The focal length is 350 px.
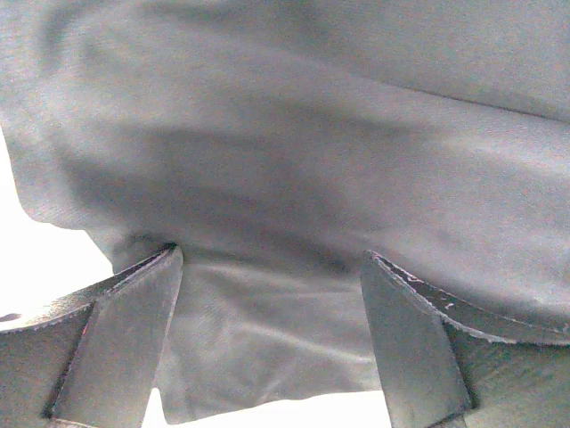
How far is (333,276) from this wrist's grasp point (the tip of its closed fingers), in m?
0.050

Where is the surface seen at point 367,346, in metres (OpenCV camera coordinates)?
(0.054, 0.083, 0.222)

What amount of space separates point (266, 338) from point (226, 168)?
10.8 centimetres

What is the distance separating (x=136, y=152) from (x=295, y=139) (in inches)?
2.42

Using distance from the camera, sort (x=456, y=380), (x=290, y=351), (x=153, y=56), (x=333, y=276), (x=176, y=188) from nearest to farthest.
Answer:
(x=456, y=380), (x=153, y=56), (x=176, y=188), (x=333, y=276), (x=290, y=351)

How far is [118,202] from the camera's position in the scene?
0.141 m

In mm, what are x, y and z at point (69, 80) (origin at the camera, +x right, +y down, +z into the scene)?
(-72, -45, 115)

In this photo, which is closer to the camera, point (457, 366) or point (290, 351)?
point (457, 366)

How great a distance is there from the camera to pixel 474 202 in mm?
173

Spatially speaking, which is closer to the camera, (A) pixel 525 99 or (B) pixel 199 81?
(B) pixel 199 81

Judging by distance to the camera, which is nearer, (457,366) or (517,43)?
(457,366)

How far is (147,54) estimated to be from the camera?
4.56 inches

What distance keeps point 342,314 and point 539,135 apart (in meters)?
0.133

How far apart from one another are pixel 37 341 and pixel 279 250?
11.4 centimetres

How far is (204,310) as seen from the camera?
181 mm

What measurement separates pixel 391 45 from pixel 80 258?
154mm

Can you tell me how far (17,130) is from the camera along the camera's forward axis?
0.121m

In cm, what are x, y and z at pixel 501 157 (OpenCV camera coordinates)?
(10.3, -2.8, 16.3)

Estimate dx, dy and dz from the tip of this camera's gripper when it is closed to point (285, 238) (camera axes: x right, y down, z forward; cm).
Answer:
(0.7, -0.7, 1.7)

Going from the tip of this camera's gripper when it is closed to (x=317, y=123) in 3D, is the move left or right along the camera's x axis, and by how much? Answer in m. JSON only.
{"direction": "right", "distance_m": 0.019}

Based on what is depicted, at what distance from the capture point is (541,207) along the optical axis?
0.600 feet

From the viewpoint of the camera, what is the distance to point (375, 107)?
5.50 inches

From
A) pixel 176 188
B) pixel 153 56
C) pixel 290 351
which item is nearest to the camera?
pixel 153 56

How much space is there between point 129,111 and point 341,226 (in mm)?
103

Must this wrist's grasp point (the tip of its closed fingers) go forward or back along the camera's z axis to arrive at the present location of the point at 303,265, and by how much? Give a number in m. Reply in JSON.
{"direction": "forward", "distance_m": 0.027}

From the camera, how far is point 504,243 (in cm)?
18.9

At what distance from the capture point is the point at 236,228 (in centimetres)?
15.8
